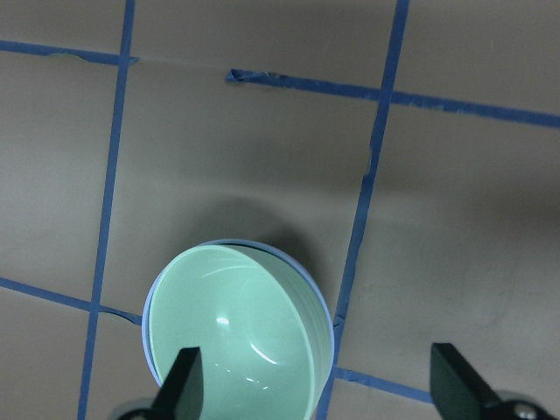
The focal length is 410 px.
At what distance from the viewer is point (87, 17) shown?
380 millimetres

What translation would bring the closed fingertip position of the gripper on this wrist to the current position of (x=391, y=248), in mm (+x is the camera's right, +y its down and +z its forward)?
(80, -26, 184)

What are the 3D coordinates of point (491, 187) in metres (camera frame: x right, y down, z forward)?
(0.167, -0.019, 0.324)

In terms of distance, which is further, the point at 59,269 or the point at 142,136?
the point at 59,269

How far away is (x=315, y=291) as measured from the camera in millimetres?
287

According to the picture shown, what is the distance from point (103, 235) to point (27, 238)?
88mm

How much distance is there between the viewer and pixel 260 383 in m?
0.346

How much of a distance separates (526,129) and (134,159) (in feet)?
1.106

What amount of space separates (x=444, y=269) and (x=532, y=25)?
0.200 meters

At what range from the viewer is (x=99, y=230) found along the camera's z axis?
39.8 centimetres

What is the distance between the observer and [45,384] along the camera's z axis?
42.8 centimetres

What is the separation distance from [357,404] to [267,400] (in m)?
0.088

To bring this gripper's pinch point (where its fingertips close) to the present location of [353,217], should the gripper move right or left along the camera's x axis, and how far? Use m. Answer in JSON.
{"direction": "right", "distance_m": 0.049}

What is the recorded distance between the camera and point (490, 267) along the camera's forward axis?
33.0cm

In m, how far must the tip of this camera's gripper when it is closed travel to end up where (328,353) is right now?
0.127

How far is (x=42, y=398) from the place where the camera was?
0.430 m

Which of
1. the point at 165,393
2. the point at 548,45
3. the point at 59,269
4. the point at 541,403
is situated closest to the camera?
the point at 165,393

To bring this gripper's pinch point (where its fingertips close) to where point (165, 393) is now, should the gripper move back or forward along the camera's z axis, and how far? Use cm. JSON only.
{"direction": "back", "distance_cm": 4.4}

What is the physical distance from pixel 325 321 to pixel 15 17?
412mm

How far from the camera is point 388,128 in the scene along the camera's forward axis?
33.6 cm

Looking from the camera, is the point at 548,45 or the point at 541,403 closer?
the point at 548,45

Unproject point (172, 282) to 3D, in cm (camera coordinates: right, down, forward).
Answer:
(-8.6, 5.5, 31.7)

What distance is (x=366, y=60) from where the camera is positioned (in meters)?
0.334

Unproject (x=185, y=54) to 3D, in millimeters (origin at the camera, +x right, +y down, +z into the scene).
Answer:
(-86, -141, 364)

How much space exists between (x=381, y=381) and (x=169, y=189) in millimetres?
258

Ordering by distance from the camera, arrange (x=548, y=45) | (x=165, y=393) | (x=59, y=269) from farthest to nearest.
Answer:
(x=59, y=269) → (x=548, y=45) → (x=165, y=393)

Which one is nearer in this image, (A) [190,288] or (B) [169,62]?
(A) [190,288]
